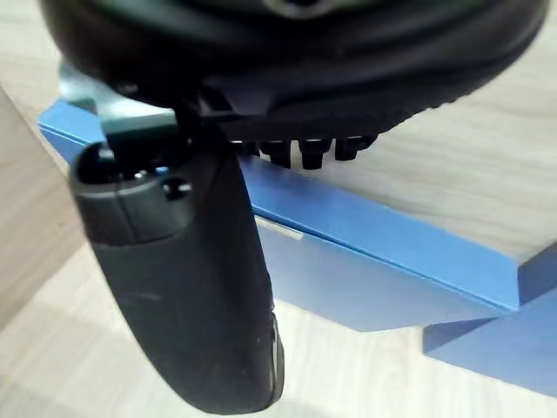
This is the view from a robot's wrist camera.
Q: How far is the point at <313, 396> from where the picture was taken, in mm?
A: Around 293 mm.
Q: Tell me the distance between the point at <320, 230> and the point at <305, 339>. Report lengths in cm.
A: About 25.0 cm.
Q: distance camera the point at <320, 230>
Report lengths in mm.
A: Maybe 126 mm.
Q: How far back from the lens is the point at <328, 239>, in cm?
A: Maybe 12.4 cm.
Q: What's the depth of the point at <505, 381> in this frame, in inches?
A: 12.2 in.
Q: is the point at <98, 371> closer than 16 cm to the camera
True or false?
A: False.
